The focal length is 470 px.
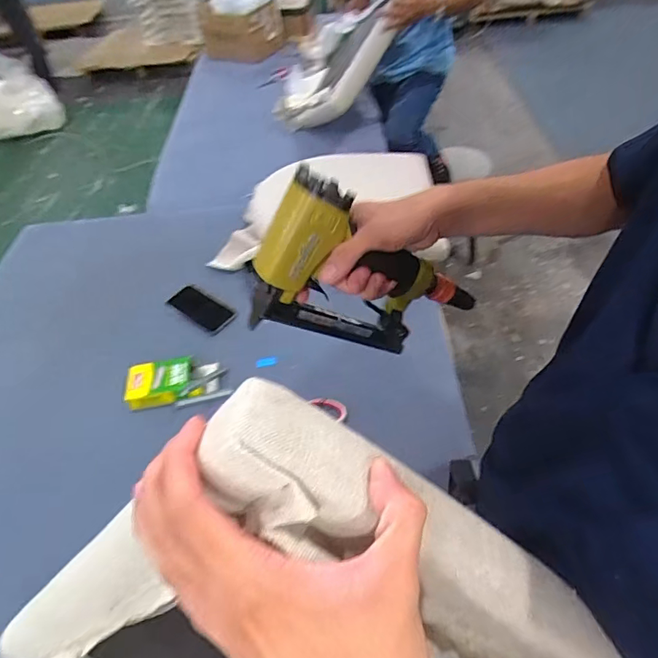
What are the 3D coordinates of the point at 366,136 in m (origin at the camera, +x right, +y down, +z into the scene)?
(0.128, -0.658, 1.587)

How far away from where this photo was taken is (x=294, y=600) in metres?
0.191

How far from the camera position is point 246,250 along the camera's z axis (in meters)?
1.102

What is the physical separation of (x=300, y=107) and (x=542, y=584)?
1471 mm

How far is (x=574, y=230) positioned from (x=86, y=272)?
1.180 metres

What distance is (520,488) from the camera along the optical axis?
1.179 feet

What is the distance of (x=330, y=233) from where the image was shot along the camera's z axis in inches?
14.56

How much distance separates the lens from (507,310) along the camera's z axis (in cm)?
191.3

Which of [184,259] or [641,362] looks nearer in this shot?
[641,362]

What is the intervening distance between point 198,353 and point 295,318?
1.817 ft

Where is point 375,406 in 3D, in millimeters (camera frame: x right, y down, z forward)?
(80, 133, 801)

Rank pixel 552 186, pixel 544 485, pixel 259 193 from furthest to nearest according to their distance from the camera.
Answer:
pixel 259 193 → pixel 552 186 → pixel 544 485

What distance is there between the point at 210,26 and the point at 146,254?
1.372m

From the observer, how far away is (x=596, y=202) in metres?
0.446

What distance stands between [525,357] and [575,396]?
1.524 meters

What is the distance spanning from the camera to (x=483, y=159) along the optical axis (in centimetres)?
194.8

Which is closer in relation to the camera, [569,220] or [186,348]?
[569,220]

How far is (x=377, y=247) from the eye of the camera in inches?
15.35

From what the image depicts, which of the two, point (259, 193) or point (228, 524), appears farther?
point (259, 193)

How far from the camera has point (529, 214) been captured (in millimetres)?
446

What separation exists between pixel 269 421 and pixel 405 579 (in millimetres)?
87

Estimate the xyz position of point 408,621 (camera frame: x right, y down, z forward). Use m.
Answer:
(0.032, 0.118, 0.188)

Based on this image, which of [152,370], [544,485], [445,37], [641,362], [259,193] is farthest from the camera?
[445,37]
